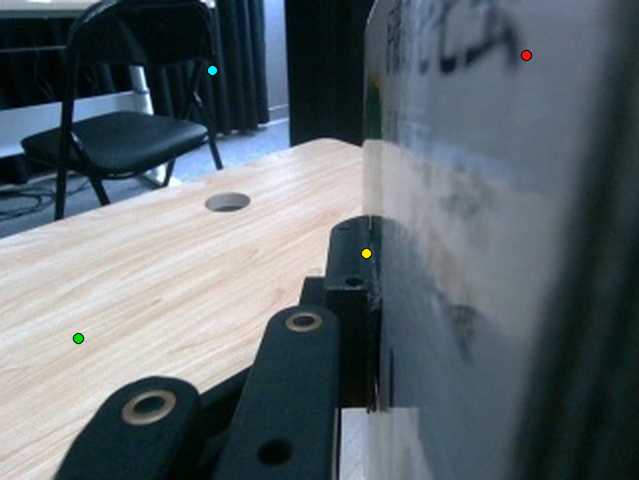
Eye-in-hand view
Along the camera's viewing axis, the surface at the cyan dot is two hundred twenty-five centimetres out.
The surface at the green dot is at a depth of thirty-two centimetres.
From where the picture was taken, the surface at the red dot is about four centimetres away.
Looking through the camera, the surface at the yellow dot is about twelve centimetres away.
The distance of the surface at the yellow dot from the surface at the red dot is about nine centimetres.
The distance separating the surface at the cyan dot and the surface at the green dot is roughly two hundred eighteen centimetres.
